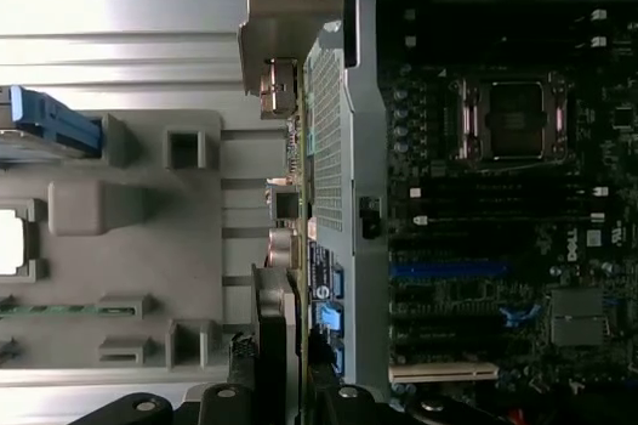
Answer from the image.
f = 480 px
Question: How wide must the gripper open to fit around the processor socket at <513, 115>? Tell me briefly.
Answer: It's about 8.6 cm across.

